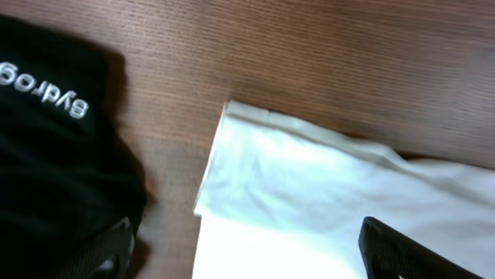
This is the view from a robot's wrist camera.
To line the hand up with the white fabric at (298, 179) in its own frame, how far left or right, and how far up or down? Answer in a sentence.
The gripper should go 36 mm to the right and 29 mm down.
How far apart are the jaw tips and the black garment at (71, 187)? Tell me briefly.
119 mm.
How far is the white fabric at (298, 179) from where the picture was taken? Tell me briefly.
Somewhere near 175 mm.
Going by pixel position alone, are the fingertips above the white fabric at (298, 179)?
No.
